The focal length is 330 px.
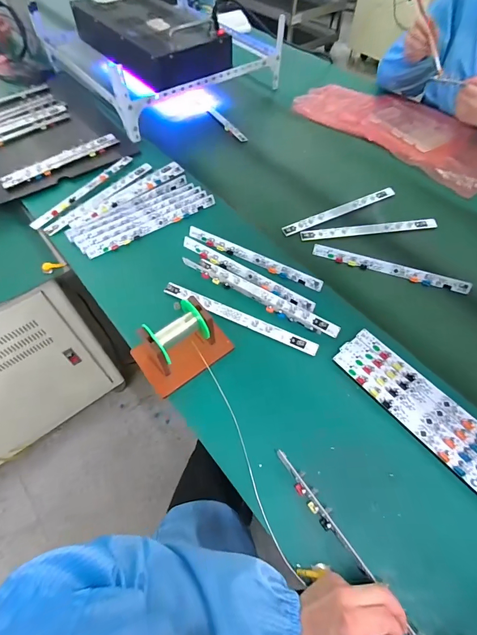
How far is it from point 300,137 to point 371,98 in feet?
0.967

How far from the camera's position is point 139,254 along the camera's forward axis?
68.6cm

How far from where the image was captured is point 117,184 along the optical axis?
0.768 meters

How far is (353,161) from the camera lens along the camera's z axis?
832 millimetres

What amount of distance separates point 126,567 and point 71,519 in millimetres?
925

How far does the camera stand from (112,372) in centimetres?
111.5

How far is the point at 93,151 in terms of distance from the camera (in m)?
0.827

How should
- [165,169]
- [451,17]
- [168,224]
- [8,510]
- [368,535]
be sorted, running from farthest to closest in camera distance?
1. [8,510]
2. [451,17]
3. [165,169]
4. [168,224]
5. [368,535]

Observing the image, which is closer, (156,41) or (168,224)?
(168,224)

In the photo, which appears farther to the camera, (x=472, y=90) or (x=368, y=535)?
(x=472, y=90)

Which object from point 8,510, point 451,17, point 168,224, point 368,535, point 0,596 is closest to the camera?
point 0,596

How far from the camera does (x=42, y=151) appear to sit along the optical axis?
33.45 inches

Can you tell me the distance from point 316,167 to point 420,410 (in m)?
0.635

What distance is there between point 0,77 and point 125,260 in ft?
3.104

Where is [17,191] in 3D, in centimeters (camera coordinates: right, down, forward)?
(-50.0, -28.5, 74.8)

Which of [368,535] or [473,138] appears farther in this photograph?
[473,138]

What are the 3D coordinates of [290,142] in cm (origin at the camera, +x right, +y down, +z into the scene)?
(14.3, -47.7, 90.4)

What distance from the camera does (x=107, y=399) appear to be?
47.46 inches

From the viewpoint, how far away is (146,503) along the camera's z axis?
1.140 m

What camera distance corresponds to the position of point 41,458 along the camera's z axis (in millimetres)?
1081

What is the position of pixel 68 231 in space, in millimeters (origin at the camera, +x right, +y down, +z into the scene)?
(-348, -176, 678)

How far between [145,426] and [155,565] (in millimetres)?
902

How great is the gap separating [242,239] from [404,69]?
68.9 cm
